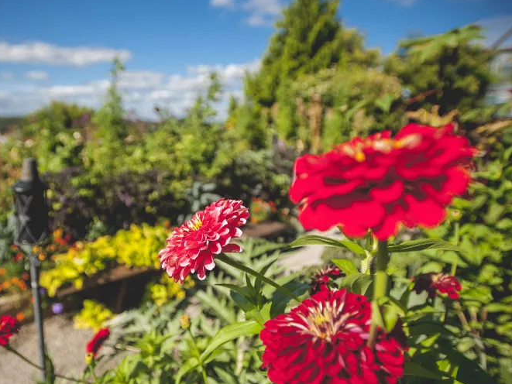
Report the depth value at pixel (377, 215). (Unit: mm) No need to be exact. Reply in plain English.
It's about 198 millimeters away.
Pixel (420, 147) is how far from the camera (mm)? No need to be exact. Reply in plain English.
That's 202 millimeters.
Estimate depth: the red zinnia flower at pixel (383, 181). (Unit: mm) No need to be exact. Reply in plain English.
Its depth is about 210 millimeters.
What is the true 3D distance from the red zinnia flower at pixel (383, 181) to the green stem at pixel (379, 291) (mm)? No need to be exact. Reply in plain English.
roughly 58 millimeters
